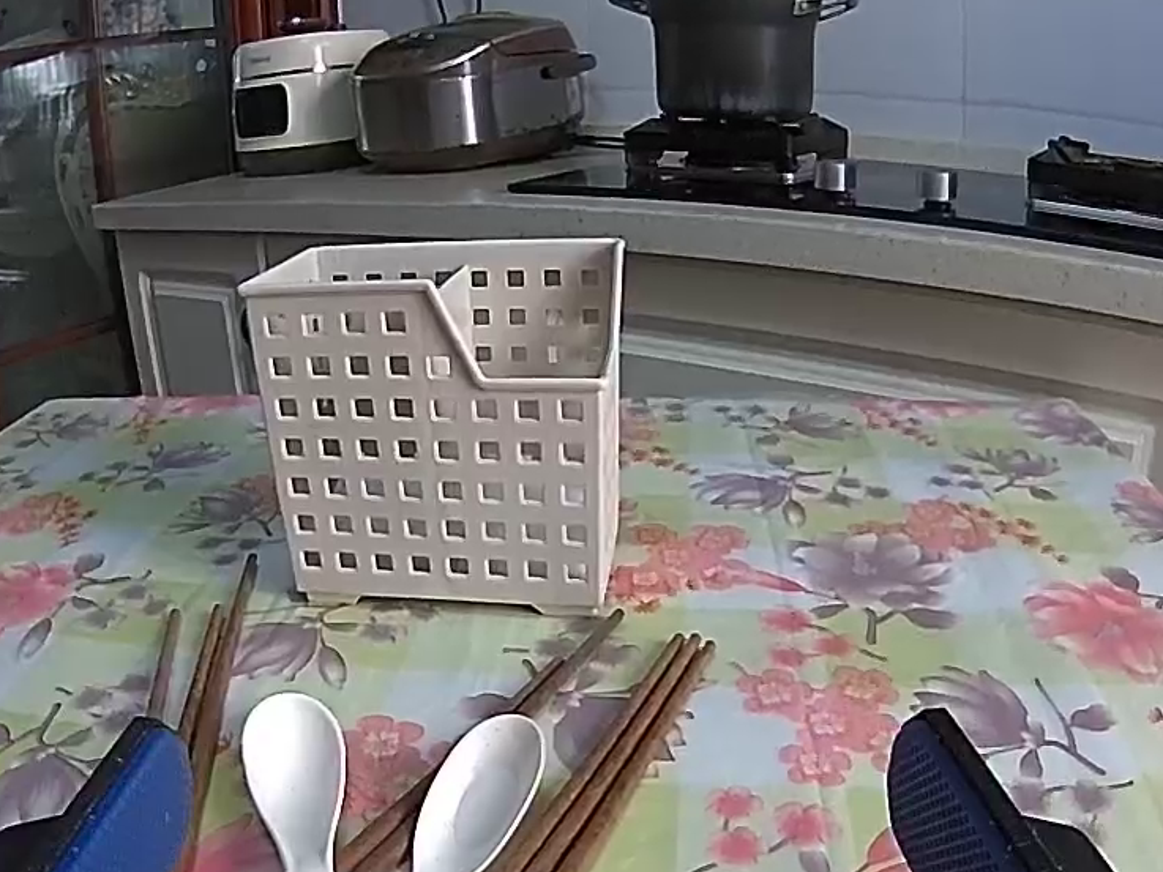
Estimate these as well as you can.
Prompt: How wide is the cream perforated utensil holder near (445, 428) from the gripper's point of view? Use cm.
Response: 14.9 cm, roughly.

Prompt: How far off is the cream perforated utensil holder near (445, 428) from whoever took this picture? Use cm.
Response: The depth is 39.2 cm.

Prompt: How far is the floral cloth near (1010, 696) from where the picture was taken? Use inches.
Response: Looks like 13.7 in.

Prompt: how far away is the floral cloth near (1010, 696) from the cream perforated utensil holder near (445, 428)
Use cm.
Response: roughly 25.2 cm

